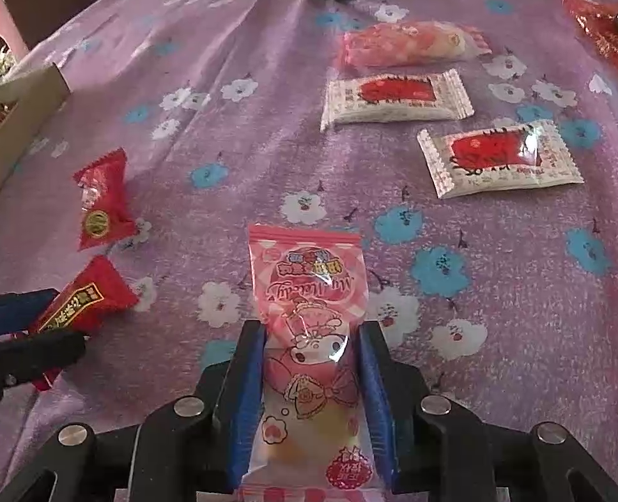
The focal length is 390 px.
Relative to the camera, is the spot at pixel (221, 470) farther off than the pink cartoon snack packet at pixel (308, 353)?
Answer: No.
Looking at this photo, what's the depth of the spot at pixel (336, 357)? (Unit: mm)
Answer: ~114 mm.
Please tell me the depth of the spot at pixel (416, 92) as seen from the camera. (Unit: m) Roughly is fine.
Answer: ~0.19 m.
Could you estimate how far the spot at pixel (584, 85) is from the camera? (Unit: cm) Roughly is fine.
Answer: ~17 cm.
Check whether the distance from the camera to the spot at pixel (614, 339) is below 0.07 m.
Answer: No.
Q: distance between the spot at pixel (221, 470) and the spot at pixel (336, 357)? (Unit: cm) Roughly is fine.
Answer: ~5 cm.
